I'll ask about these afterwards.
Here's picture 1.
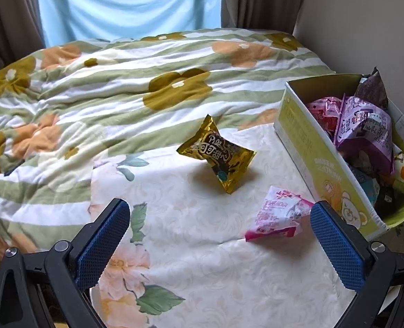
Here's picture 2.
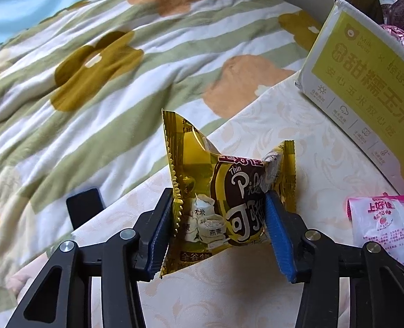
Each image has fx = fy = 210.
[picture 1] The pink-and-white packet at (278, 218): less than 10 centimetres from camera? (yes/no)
No.
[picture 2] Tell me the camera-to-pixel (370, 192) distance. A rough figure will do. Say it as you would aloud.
Eighteen centimetres.
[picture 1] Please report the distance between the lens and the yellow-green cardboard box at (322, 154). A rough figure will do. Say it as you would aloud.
Thirty-one centimetres.
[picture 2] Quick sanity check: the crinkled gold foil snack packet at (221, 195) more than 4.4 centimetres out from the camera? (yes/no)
Yes.
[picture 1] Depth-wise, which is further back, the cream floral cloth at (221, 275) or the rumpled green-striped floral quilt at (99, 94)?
The rumpled green-striped floral quilt.
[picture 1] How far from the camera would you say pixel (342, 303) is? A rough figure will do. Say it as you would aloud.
Twenty-five centimetres.
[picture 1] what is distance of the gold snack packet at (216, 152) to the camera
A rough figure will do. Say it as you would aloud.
Thirty-six centimetres.
